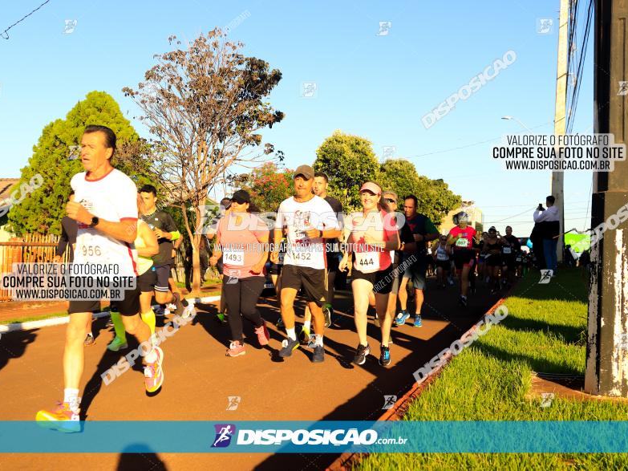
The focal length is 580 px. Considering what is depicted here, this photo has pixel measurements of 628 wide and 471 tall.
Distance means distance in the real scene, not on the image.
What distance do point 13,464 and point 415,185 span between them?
64.5m

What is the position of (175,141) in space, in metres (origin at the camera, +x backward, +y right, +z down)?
(-18.57, -4.47, -3.02)

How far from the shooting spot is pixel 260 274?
758 cm

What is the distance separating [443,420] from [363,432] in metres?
0.54

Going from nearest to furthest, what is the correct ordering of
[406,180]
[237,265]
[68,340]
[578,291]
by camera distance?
[68,340] < [237,265] < [578,291] < [406,180]

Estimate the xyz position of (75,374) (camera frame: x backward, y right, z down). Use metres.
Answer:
(-4.36, -1.80, 1.05)

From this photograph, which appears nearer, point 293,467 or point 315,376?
point 293,467

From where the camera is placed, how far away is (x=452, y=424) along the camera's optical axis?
3.76 m

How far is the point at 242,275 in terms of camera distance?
7.49 meters

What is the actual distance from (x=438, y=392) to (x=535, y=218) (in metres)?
10.7

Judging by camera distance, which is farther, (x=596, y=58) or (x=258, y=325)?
(x=258, y=325)

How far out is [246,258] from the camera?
7.47m

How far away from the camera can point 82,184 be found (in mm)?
4534

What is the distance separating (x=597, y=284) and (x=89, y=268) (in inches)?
157

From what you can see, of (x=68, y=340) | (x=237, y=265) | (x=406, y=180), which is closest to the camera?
(x=68, y=340)

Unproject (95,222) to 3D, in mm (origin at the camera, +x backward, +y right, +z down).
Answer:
(-4142, -1576, -93)

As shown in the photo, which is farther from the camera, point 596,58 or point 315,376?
point 315,376

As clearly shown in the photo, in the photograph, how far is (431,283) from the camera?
75.5 ft

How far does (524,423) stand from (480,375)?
138 cm

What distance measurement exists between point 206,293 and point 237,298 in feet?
34.8

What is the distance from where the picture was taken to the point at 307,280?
278 inches

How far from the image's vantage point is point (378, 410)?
483 centimetres

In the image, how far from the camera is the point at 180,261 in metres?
24.1
